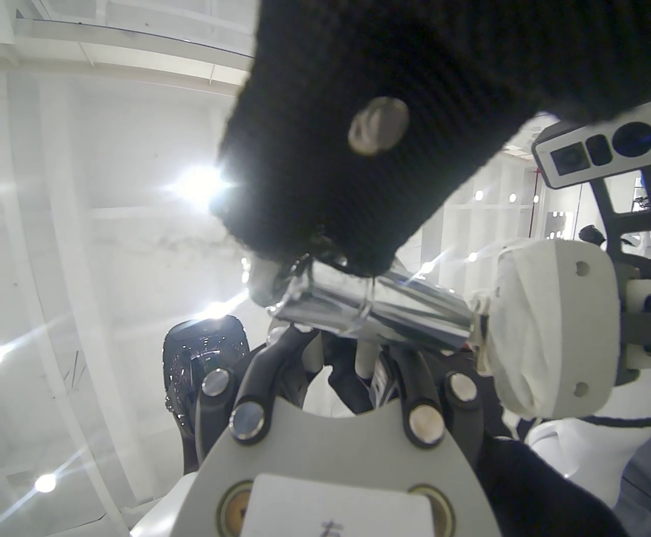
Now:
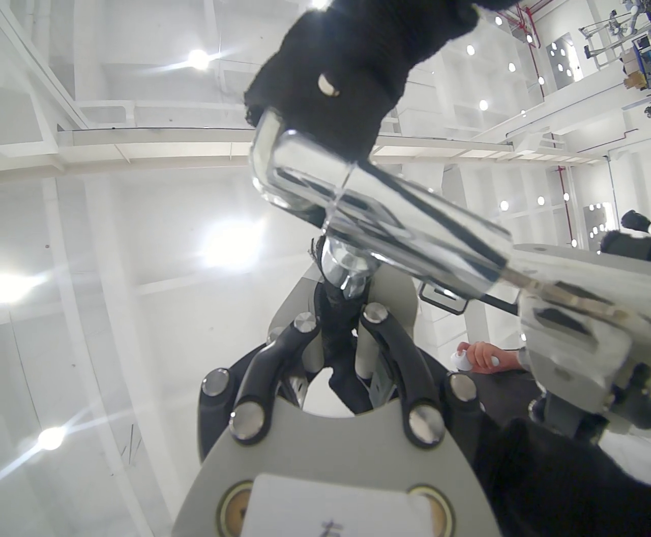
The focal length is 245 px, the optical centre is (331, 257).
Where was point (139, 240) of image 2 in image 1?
[96, 159]
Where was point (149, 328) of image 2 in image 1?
[102, 258]
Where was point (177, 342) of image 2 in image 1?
[131, 276]
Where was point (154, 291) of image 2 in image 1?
[109, 218]
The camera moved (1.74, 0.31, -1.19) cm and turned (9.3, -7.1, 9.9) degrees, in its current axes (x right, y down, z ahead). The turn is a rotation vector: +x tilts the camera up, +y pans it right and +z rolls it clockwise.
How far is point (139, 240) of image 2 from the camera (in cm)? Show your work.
Same point in image 1: (96, 159)
Lens distortion: too large to triangulate
Estimated depth ≈ 342.6 cm
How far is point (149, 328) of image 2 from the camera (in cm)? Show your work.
Same point in image 1: (102, 258)
Lens distortion: too large to triangulate
Estimated depth ≈ 335.6 cm
